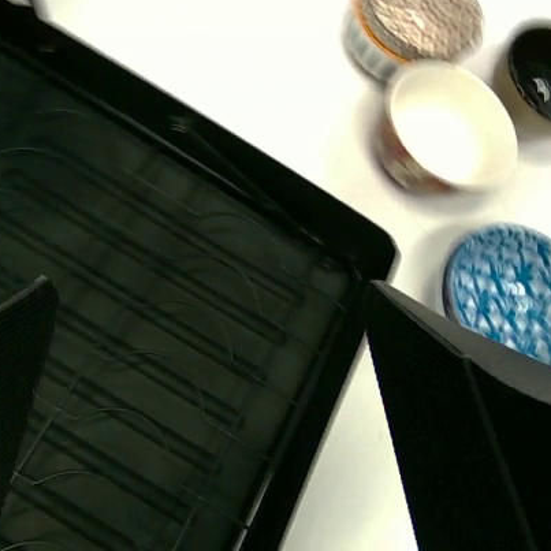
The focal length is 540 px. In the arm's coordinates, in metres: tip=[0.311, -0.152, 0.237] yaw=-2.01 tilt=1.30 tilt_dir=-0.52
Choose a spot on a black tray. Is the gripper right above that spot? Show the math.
Black tray: at (136, 305)
Going straight down, the gripper lands at: (137, 382)
Gap right in the image ≈ -0.005 m
Gap up in the image ≈ 0.048 m
Image right, in the arm's axes = (cos(yaw), sin(yaw)) = (cos(-2.01), sin(-2.01)) = (-0.425, -0.905)
Image up, in the arm's axes = (-sin(yaw), cos(yaw)) = (0.905, -0.425)
Move = gap right × image right + gap up × image up = -0.005 × (-0.425, -0.905) + 0.048 × (0.905, -0.425) = (0.046, -0.016) m
New position = tip + move = (0.311, -0.152) + (0.046, -0.016) = (0.357, -0.168) m
Length of the move = √(0.046² + (-0.016)²) = 0.049 m
Lined up (within 0.02 m)? 0.049 ≥ 0.02, so no
